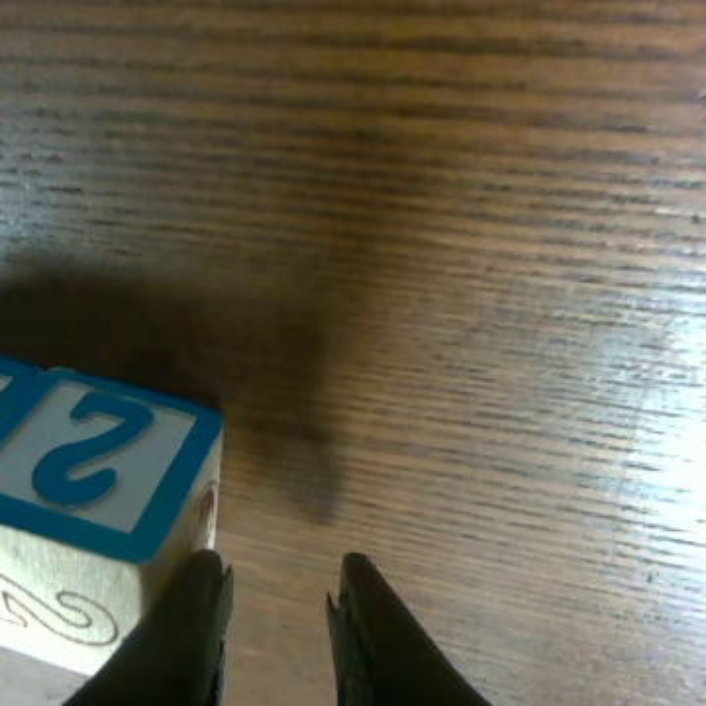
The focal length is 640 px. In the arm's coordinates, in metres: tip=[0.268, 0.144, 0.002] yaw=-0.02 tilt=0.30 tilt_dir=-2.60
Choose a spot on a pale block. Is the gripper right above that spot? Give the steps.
Pale block: pixel (71, 520)
Spot straight below the gripper: (295, 519)
Error right in the image ≈ -0.022 m
Error up in the image ≈ 0.022 m
Image right, in the arm's axes = (cos(yaw), sin(yaw)) = (cos(-0.02), sin(-0.02)) = (1.000, -0.020)
Image up, in the arm's axes = (-sin(yaw), cos(yaw)) = (0.020, 1.000)
Move = error right * image right + error up * image up = -0.022 * (1.000, -0.020) + 0.022 * (0.020, 1.000) = (-0.022, 0.022) m
Target = tip + move = (0.268, 0.144) + (-0.022, 0.022) = (0.246, 0.166) m
Distance to move = sqrt((-0.022)^2 + 0.022^2) = 0.031 m
Lined up (within 0.02 m)? 0.031 >= 0.02, so no
